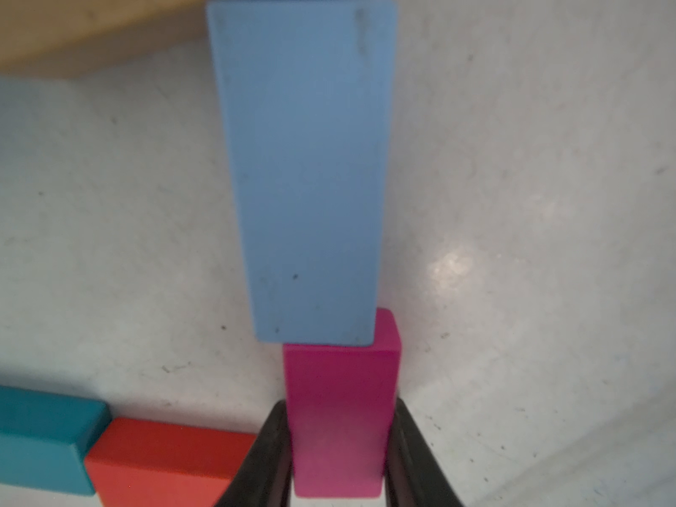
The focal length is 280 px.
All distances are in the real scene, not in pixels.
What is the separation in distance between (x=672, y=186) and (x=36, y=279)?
0.519 ft

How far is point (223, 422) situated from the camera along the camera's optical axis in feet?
0.34

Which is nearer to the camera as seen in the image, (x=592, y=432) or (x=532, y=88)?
(x=532, y=88)

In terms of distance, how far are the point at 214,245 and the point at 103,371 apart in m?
0.06

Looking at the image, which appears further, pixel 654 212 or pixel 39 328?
pixel 39 328

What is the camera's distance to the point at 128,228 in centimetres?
7.2

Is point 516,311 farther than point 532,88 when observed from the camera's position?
Yes

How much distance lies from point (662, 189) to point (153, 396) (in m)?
0.15

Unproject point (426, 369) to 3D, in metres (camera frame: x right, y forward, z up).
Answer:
(0.027, 0.087, -0.033)

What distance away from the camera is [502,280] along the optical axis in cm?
7.2

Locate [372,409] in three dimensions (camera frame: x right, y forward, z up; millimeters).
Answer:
(9, 71, -36)

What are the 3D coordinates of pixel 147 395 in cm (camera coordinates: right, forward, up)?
(-6.5, 9.8, -4.5)

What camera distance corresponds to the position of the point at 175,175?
6.6cm

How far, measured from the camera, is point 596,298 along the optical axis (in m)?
0.07

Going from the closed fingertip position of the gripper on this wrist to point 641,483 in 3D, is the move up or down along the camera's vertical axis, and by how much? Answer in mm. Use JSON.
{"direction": "down", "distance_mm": 30}

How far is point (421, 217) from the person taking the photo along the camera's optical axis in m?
0.07

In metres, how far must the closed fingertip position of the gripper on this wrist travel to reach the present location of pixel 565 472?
0.09

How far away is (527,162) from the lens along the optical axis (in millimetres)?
60

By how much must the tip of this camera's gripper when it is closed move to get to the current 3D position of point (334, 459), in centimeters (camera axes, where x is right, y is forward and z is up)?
(-0.3, -1.6, -0.3)

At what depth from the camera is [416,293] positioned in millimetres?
76

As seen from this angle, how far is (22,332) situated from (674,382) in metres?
0.20

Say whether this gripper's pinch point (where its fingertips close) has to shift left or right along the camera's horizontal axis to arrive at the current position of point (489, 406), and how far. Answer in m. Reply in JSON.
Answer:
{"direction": "right", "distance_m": 0.047}

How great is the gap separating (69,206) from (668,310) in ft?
0.51

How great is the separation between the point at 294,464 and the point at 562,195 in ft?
0.31

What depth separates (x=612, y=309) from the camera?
74 mm
